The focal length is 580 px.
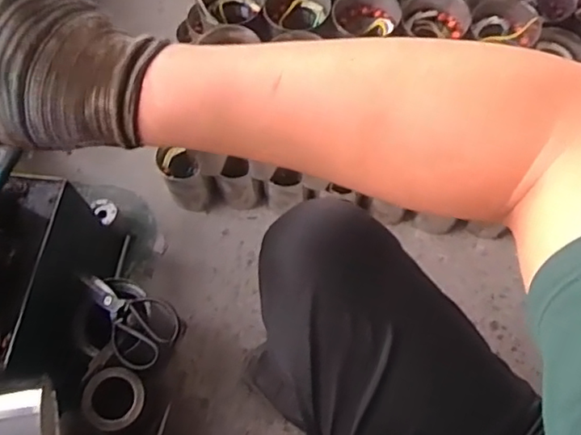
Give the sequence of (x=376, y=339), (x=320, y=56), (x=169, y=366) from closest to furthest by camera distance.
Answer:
(x=320, y=56), (x=376, y=339), (x=169, y=366)

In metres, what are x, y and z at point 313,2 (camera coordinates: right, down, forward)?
(0.033, -0.307, 0.820)

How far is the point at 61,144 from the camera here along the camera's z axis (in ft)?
1.103

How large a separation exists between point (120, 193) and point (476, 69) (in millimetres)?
910

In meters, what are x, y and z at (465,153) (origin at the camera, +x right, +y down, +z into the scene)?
(0.092, -0.033, 0.302)

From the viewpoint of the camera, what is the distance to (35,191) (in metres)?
0.846

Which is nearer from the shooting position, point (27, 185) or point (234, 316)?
point (27, 185)

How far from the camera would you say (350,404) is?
0.528 m

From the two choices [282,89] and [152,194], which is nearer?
[282,89]

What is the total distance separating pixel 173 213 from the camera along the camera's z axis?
1.076 m

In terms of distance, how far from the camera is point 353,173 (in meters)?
0.323

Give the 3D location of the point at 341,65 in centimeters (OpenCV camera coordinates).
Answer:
(2.7, -8.2, 31.0)

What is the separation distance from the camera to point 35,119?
328mm

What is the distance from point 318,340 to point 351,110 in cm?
27.0

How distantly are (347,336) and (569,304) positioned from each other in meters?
0.269

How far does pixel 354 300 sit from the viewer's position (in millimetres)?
502

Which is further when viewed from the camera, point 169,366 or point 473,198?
point 169,366

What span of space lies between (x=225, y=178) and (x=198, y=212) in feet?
0.350

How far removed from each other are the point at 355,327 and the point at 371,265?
0.184ft

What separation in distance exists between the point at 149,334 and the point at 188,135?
1.808ft

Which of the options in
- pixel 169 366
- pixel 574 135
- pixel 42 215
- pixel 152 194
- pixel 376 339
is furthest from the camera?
pixel 152 194

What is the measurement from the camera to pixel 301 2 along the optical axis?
82.5 cm

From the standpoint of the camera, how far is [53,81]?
12.62 inches
